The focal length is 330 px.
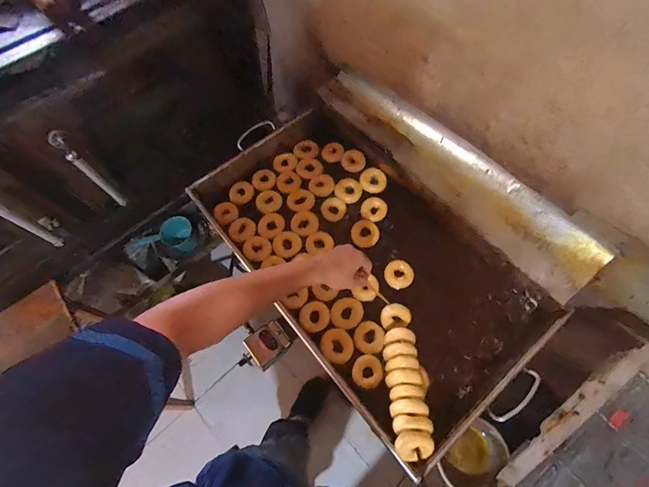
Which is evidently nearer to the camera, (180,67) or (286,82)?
(180,67)

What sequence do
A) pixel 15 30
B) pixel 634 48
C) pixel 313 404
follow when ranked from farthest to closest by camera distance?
pixel 313 404 → pixel 15 30 → pixel 634 48

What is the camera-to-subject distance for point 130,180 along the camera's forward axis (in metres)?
1.087

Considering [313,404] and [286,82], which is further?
[313,404]

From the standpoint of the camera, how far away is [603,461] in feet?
2.185

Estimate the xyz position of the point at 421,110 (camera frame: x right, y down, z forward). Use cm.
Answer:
(25.3, -34.5, 85.6)

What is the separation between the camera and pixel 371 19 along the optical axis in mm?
877

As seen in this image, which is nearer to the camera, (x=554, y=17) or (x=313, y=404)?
(x=554, y=17)

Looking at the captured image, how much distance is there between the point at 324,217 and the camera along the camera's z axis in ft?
2.995

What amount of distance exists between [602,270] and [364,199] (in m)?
0.579

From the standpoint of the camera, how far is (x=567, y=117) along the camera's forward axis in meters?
0.585

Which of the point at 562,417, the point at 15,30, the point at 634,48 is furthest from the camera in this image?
the point at 15,30

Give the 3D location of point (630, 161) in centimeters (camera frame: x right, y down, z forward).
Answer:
(52.5, -14.0, 55.5)

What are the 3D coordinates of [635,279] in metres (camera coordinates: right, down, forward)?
(0.663, 0.077, 0.686)

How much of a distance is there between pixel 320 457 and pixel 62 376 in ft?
4.489

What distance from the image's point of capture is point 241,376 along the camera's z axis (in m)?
1.523

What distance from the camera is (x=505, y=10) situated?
56.1 cm

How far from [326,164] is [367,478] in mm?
1268

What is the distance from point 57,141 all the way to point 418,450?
1035 mm

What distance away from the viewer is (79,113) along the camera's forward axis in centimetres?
83.6

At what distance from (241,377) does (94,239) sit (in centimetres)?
84.5

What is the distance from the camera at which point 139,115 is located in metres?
0.991

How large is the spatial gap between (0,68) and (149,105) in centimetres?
36.4
